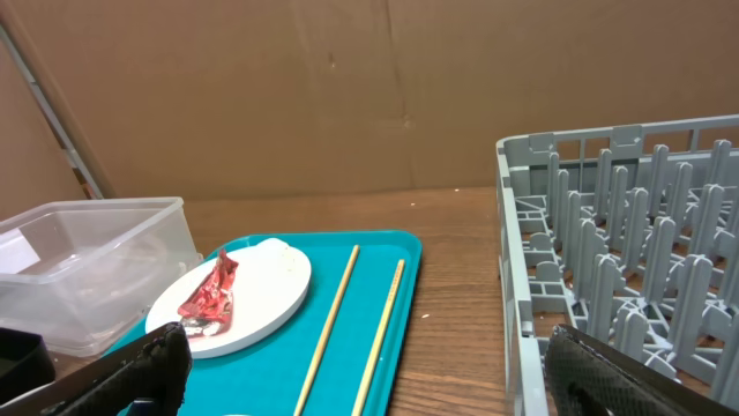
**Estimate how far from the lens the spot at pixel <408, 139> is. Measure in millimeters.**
608

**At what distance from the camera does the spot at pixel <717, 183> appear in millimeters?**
379

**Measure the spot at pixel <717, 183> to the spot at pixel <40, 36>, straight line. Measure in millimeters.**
1124

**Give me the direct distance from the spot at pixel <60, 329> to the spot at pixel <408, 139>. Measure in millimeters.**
513

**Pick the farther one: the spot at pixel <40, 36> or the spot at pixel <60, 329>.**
spot at pixel <40, 36>

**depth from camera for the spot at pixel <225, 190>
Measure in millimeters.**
780

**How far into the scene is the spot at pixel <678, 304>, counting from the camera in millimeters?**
248

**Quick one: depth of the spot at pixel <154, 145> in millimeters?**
788

